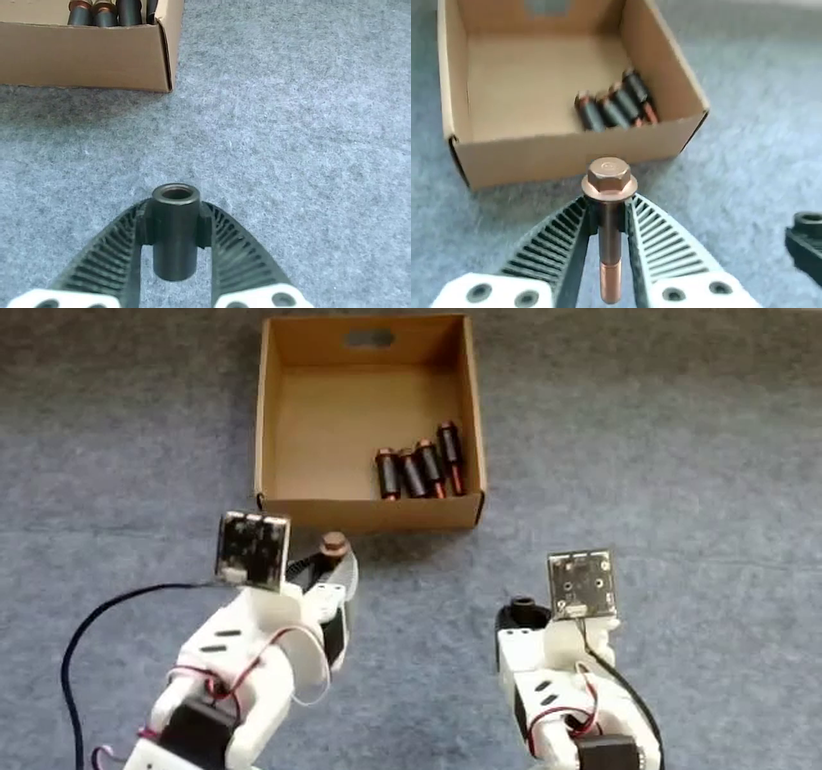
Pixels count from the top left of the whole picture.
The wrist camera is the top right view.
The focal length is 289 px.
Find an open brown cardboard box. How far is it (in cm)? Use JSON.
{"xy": [572, 155], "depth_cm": 20.3}
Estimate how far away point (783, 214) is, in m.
0.261
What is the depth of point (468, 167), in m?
0.177
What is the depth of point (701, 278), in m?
0.074
